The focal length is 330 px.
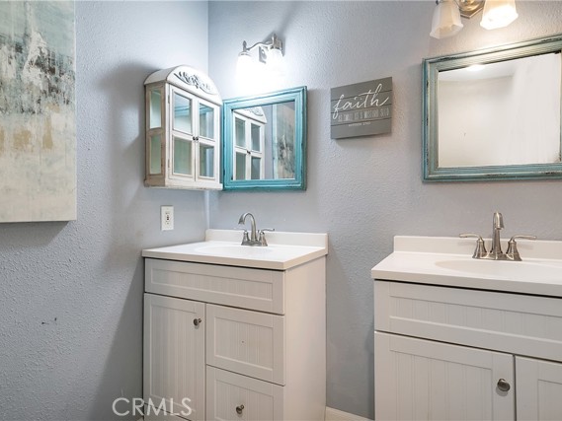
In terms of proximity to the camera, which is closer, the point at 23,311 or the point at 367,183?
the point at 23,311

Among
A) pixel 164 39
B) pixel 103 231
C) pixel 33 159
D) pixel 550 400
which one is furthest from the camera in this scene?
pixel 164 39

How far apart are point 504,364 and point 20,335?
1.52 metres

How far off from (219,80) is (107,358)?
1490 mm

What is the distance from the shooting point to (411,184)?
141 cm

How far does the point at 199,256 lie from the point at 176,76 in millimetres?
817

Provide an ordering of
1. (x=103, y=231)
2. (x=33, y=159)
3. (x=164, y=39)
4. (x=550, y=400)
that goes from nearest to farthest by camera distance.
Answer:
(x=550, y=400) → (x=33, y=159) → (x=103, y=231) → (x=164, y=39)

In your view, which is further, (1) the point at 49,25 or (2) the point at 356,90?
(2) the point at 356,90

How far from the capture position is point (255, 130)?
5.83 ft

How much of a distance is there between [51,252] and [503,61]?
1.84 m

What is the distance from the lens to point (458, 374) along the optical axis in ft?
3.16

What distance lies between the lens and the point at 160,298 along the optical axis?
1.48m

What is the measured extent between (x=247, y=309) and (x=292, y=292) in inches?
7.3

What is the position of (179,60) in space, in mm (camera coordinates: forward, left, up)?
(1736, 529, 783)

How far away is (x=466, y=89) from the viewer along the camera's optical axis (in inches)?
51.6

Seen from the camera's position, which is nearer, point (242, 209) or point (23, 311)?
point (23, 311)

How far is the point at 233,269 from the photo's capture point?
128 cm

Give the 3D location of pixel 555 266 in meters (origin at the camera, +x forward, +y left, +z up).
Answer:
(1.09, -0.94, -0.19)

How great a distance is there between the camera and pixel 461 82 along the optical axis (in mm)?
1317

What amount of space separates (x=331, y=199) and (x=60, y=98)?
1145mm

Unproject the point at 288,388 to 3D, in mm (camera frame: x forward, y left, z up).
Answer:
(1230, -31, -670)

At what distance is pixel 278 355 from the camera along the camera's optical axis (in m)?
1.20

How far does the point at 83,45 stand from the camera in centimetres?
130
